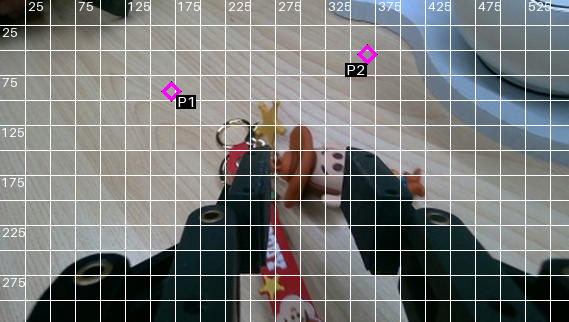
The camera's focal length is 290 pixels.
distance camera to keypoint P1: 20.7cm
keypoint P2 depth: 21.2cm
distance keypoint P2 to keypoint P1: 14.4cm
